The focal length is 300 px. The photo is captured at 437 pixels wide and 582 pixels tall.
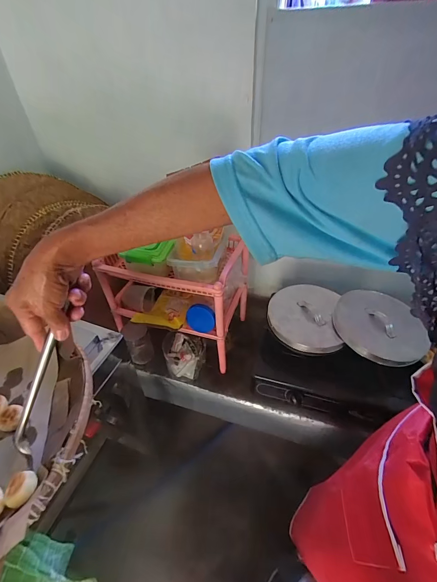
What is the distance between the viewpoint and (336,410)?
2.705 feet

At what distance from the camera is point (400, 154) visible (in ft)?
0.706

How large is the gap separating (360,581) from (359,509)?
87 mm

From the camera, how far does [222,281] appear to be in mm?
753

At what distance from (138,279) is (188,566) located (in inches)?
37.30

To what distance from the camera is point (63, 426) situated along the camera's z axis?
477mm

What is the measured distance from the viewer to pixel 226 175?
277 mm

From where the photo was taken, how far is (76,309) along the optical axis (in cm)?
37.6

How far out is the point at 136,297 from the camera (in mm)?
974

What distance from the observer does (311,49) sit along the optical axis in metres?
0.659

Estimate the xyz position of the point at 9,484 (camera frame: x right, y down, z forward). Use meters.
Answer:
(-0.274, 0.254, 0.392)

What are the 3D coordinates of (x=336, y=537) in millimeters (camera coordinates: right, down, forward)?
(197, 412, 499)

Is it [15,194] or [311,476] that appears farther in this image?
[311,476]

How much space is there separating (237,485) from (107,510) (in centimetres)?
47.1

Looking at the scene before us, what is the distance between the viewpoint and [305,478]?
1.104 meters

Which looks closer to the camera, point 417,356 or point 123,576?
point 417,356

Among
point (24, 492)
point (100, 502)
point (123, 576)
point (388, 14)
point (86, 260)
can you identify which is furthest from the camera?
point (100, 502)

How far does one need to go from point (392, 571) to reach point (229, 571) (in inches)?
32.93

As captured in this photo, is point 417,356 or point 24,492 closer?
point 24,492

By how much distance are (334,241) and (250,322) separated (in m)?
0.820

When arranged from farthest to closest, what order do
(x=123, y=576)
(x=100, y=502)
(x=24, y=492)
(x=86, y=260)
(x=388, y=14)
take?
(x=100, y=502)
(x=123, y=576)
(x=388, y=14)
(x=24, y=492)
(x=86, y=260)

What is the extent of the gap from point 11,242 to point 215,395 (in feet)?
2.574

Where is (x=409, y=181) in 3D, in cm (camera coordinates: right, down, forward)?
(13.7, -7.8, 21.4)
